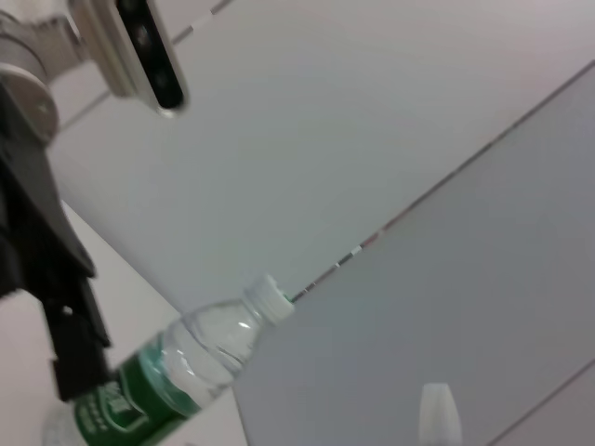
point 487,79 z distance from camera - 0.838 m
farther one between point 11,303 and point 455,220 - Point 455,220
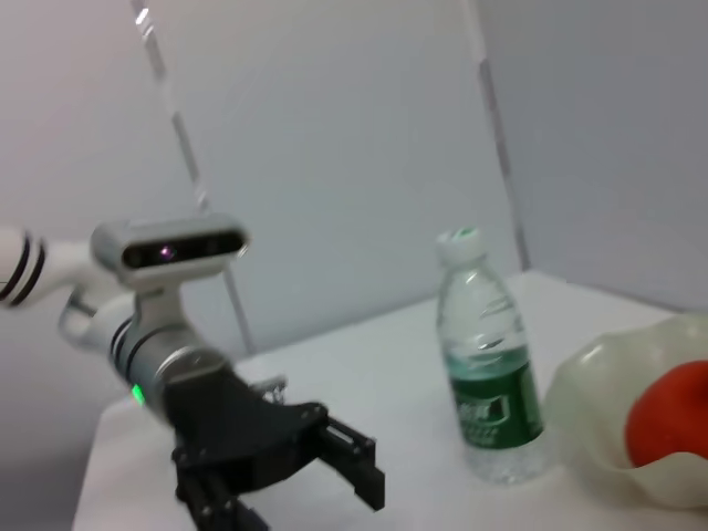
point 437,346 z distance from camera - 0.754 m
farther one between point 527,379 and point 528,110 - Point 528,110
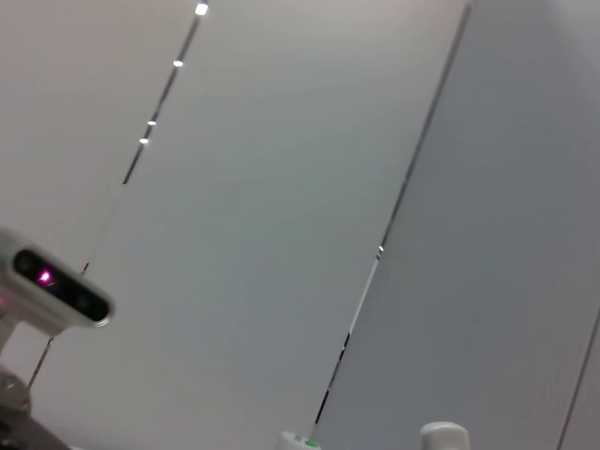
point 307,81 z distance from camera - 0.874 m
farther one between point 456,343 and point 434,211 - Point 434,211
